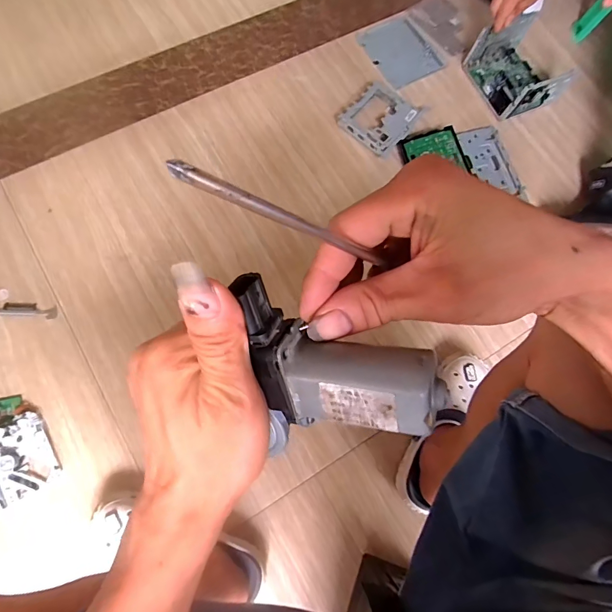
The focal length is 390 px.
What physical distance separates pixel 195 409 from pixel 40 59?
1026mm

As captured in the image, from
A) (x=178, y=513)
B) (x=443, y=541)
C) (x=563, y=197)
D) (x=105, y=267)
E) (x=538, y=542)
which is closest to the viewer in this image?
(x=178, y=513)

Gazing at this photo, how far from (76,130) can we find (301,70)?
491 mm

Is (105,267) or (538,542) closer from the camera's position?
(538,542)

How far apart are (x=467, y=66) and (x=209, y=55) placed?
0.571 m

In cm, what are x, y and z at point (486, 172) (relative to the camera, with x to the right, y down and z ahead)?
(37.5, -27.7, 81.5)

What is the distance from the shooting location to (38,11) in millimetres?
865

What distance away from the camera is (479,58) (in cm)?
85.6

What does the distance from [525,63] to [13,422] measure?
1219 millimetres

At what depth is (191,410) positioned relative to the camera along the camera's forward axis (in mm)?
169

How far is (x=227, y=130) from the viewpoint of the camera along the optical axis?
32.71 inches

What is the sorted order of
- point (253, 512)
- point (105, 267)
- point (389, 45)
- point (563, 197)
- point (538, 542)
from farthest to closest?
1. point (389, 45)
2. point (563, 197)
3. point (105, 267)
4. point (253, 512)
5. point (538, 542)

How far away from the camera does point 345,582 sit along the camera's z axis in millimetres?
631

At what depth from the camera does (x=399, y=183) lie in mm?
163

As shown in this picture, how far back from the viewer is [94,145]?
2.626 ft

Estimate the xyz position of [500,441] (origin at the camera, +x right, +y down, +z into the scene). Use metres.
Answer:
(0.173, 0.120, 0.352)

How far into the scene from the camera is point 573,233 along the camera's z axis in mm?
179

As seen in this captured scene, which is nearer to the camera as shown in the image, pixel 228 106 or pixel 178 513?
pixel 178 513

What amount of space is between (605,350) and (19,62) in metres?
1.129

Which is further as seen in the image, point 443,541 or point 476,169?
point 476,169

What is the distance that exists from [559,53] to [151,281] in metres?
0.991

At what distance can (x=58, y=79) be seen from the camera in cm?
83.3

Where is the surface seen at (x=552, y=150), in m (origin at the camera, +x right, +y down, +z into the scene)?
(0.526, -0.331, 0.838)
